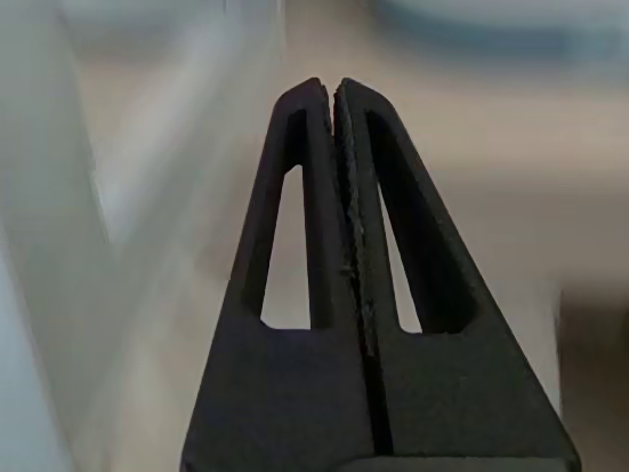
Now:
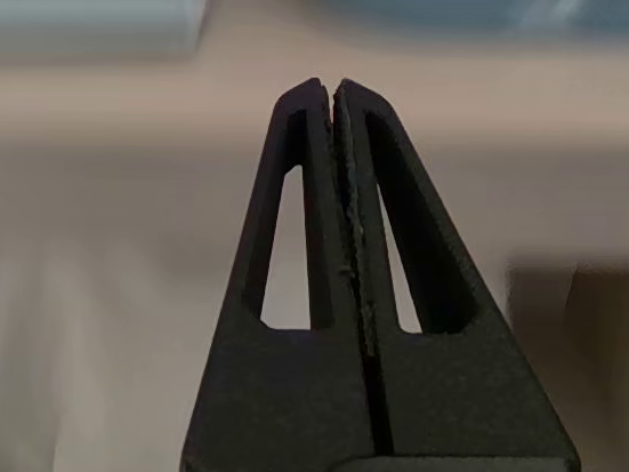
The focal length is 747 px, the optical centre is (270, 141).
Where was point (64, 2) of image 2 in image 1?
[142, 29]
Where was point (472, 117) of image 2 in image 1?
[525, 151]
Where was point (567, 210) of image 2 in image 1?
[618, 244]
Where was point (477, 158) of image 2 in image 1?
[529, 191]
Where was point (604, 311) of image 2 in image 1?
out of view
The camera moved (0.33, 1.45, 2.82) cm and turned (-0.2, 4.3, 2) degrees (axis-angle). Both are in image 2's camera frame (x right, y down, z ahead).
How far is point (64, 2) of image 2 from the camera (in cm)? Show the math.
Same point in image 1: (142, 29)
Lens distortion: small
With the camera's turn undone = (142, 29) rotated by (0.2, -4.3, -2) degrees = (79, 30)
Shift in y = 30 - 2 = 28 px
Pixels from centre = 30 - 141 = -111 px
Depth = (focal length * move down - pixels from centre * move ahead) / shift = (747 * 1.45 - (-111) * 2.82) / 28 = (1083.15 - (-313.02)) / 28 = 1396.17 / 28 = 49.9 cm
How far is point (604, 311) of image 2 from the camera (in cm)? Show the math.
Same point in image 1: out of view, so can't triangulate
Estimated depth ≈ 85.8 cm
